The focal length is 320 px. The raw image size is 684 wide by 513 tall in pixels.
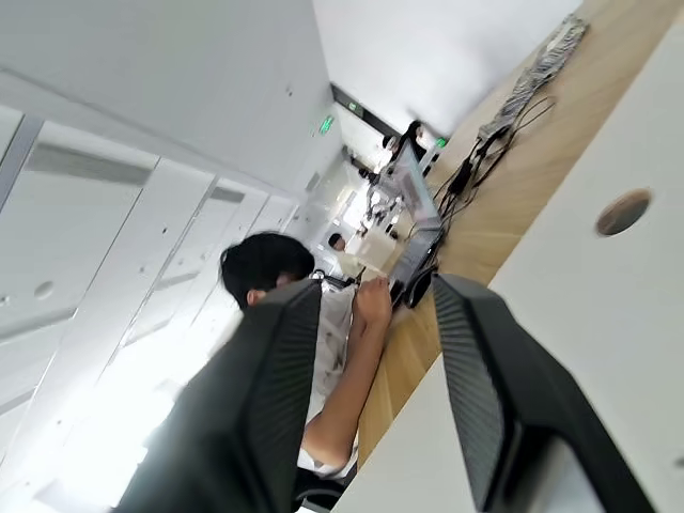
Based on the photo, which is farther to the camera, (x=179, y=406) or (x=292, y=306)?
(x=292, y=306)

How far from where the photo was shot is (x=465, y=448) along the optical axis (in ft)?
0.241

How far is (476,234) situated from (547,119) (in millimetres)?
275

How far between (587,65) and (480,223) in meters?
0.365

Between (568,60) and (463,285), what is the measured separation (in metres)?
0.958

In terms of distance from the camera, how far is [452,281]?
0.283 feet

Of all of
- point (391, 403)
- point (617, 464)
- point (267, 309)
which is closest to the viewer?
point (617, 464)

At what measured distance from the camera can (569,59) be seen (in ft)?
2.455

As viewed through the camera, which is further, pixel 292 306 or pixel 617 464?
pixel 292 306

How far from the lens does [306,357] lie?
8.3 centimetres

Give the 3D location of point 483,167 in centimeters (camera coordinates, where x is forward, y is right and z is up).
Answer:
(86.0, 34.3, 28.2)

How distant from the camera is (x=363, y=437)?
1.888 ft

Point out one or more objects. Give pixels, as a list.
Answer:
- small green lit sign (323,125)
- long light wooden desk (502,214)

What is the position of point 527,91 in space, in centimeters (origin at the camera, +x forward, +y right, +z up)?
(86.8, 46.3, 48.8)

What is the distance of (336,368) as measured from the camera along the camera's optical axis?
727mm

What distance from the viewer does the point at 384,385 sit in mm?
623

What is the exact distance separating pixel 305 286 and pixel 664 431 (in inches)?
8.55

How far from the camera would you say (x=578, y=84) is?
2.009 feet
